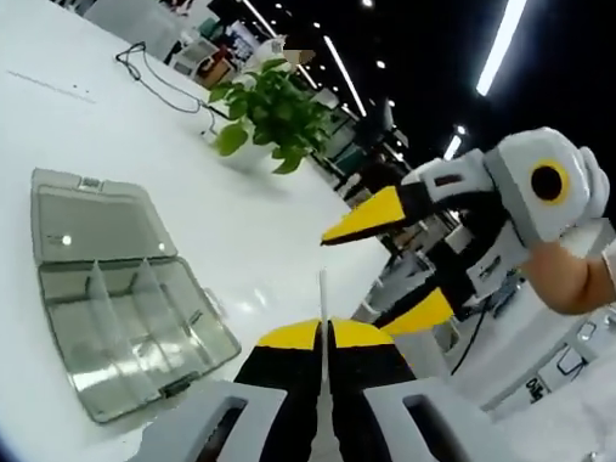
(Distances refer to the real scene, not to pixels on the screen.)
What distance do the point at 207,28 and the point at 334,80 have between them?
335.2 centimetres

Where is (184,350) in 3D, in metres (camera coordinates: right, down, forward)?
(-0.122, 0.119, 0.210)

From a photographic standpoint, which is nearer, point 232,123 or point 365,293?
point 232,123

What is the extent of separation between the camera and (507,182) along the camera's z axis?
0.127 m

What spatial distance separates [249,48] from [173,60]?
289.9 cm

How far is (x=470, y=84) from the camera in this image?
2.552 m

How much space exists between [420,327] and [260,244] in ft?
1.317

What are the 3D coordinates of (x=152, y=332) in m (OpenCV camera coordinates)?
(-0.148, 0.100, 0.197)

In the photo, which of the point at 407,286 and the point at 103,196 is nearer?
the point at 103,196

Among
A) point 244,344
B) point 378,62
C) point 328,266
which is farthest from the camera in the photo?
point 378,62

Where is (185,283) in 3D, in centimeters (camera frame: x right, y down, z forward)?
(-12.5, 5.6, 23.7)

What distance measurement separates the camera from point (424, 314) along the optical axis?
0.393ft

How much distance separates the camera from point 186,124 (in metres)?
0.600

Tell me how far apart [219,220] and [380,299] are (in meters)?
1.152

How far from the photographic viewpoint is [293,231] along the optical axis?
67.4cm

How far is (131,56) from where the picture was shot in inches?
21.98

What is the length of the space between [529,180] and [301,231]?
0.633 metres

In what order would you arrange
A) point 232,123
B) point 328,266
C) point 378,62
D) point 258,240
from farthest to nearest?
point 378,62 > point 328,266 > point 232,123 > point 258,240

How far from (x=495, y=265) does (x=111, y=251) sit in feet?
1.022

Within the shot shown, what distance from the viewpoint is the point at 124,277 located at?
0.626ft

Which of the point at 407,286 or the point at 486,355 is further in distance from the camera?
the point at 486,355

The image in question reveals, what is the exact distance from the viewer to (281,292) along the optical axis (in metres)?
0.425

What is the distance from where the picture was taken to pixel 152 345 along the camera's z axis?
0.614 ft
